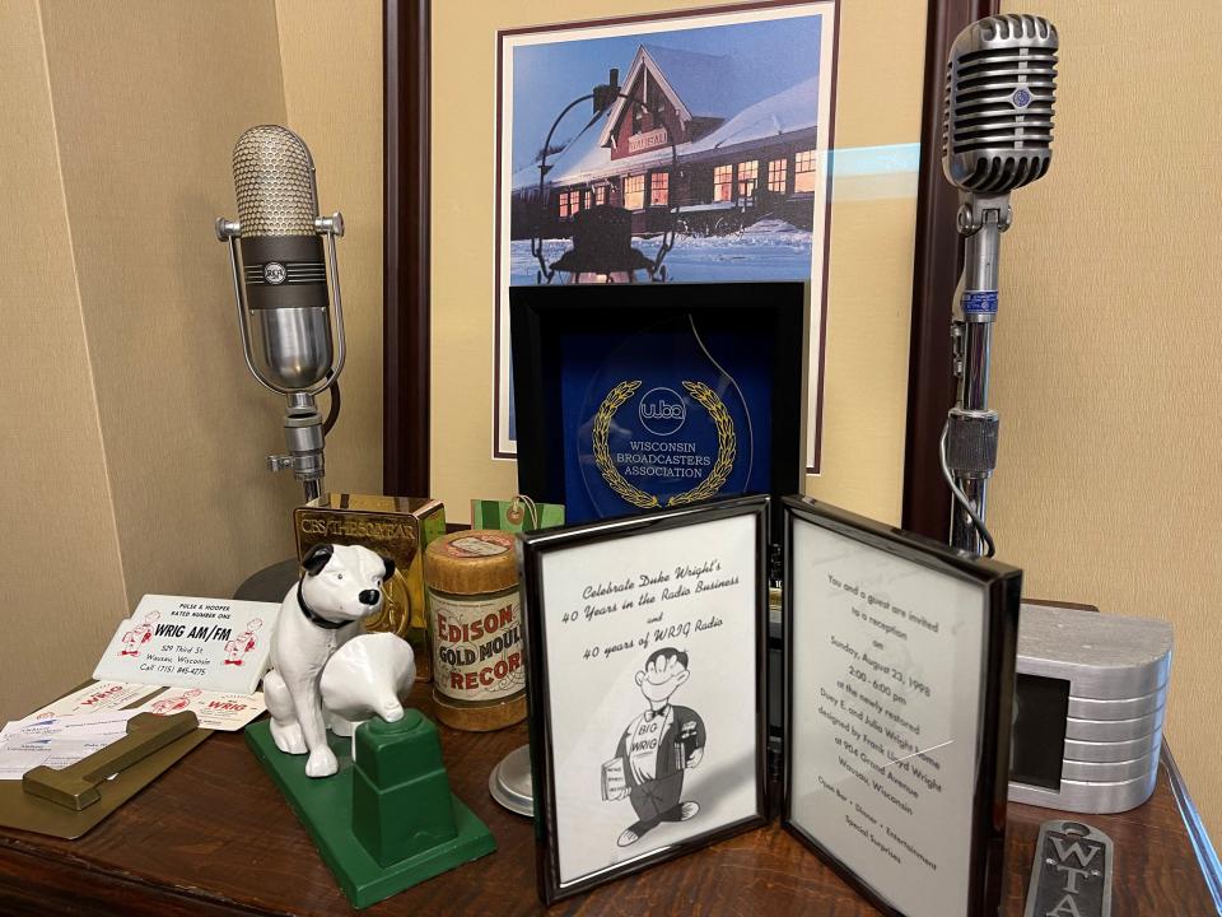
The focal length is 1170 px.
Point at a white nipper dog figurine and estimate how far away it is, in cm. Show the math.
Location: (315, 643)
Endpoints: (289, 753), (345, 547)
Size in the image = √((345 − 289)² + (753 − 547)²) = 213 px
True size ≈ 12.0 cm
Distance = focal length × true size ÷ size in the image = 1170 × 12.0 ÷ 213 = 65.9 cm
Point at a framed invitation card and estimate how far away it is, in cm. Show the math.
Location: (646, 688)
Endpoints: (611, 879), (676, 508)
Size in the image = √((676 − 611)² + (879 − 508)²) = 377 px
True size ≈ 18.6 cm
Distance = focal length × true size ÷ size in the image = 1170 × 18.6 ÷ 377 = 57.7 cm
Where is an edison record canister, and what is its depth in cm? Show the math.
Location: (475, 629)
Endpoints: (470, 533), (483, 731)
Size in the image = √((483 − 470)² + (731 − 533)²) = 198 px
True size ≈ 12.1 cm
Distance = focal length × true size ÷ size in the image = 1170 × 12.1 ÷ 198 = 71.5 cm
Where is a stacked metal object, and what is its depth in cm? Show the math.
Location: (1099, 703)
Endpoints: (1091, 611), (1109, 810)
Size in the image = √((1109 − 1091)² + (810 − 611)²) = 200 px
True size ≈ 10.5 cm
Distance = focal length × true size ÷ size in the image = 1170 × 10.5 ÷ 200 = 61.4 cm
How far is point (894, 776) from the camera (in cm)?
54.9
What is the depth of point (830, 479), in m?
0.873
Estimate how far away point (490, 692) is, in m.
0.721
